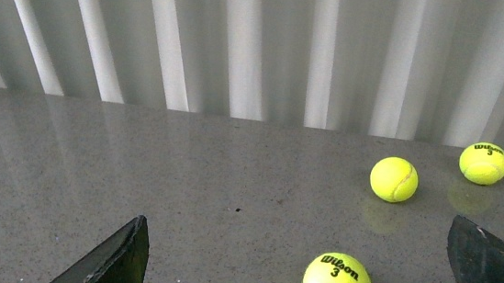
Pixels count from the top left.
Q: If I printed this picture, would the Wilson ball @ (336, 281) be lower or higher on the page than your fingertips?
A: In the picture, the Wilson ball @ (336, 281) appears lower than the fingertips.
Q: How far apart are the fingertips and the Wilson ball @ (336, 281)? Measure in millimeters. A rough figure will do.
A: The fingertips are 281 millimeters from the Wilson ball @ (336, 281).
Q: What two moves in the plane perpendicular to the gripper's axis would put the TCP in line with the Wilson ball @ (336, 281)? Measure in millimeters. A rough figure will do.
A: To line the gripper up with the Wilson ball @ (336, 281) in its own frame, it should move 65 millimeters right and 216 millimeters down.
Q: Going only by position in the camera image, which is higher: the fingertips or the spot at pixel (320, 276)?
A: In the camera image, the fingertips appear higher than the spot at pixel (320, 276).
